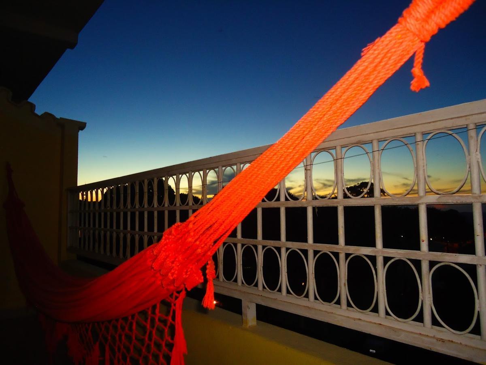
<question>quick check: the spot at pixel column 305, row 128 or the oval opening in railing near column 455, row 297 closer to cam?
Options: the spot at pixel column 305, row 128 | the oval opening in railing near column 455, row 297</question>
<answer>the spot at pixel column 305, row 128</answer>
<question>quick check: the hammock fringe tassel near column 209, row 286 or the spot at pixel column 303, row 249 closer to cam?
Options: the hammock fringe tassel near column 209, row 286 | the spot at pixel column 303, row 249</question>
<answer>the hammock fringe tassel near column 209, row 286</answer>
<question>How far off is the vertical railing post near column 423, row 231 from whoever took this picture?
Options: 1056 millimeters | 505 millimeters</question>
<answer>1056 millimeters</answer>
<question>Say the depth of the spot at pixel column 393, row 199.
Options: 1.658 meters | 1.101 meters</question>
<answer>1.101 meters</answer>
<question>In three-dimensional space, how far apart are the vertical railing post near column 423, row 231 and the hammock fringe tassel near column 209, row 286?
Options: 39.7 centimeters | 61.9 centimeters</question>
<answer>61.9 centimeters</answer>
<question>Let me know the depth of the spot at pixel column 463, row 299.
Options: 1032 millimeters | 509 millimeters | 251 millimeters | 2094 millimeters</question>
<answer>1032 millimeters</answer>
